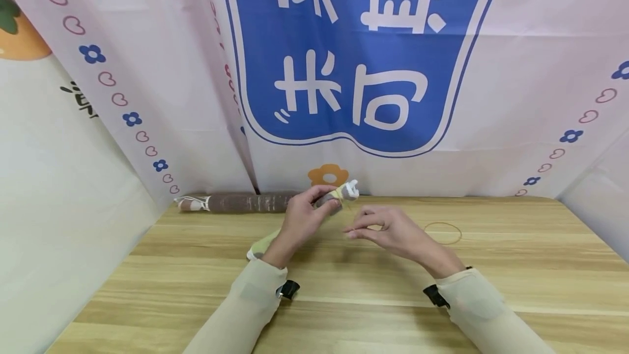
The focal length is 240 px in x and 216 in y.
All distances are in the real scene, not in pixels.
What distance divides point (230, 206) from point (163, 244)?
16.8 centimetres

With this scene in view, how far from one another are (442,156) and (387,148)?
11.5cm

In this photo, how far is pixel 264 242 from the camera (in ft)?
1.55

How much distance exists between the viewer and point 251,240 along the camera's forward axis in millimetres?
535

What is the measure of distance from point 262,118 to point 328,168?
0.20 meters

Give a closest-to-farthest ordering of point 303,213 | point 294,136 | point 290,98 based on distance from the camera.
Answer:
point 303,213
point 290,98
point 294,136

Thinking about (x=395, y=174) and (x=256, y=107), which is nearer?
(x=256, y=107)

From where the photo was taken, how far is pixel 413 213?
57.2cm

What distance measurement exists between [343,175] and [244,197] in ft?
0.83

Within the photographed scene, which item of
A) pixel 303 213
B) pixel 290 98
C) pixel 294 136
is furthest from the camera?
pixel 294 136

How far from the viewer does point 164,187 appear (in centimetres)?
61.9

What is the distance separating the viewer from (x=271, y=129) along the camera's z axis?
49.1 cm

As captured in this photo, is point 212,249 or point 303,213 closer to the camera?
point 303,213

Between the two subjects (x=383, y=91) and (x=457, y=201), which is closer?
(x=383, y=91)

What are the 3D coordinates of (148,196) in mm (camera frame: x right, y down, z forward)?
(-407, 49, 557)

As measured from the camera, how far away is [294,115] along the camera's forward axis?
465 millimetres

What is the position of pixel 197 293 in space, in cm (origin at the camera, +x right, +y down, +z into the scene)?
(-23.2, 23.9, 44.0)

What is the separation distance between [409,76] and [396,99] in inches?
1.66

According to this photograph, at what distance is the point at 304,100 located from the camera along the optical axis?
44.6cm

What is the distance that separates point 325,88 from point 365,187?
297mm

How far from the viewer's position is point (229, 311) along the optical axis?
1.057 ft

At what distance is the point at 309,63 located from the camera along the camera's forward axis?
413mm

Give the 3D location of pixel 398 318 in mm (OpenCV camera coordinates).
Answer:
(125, 257, 387)
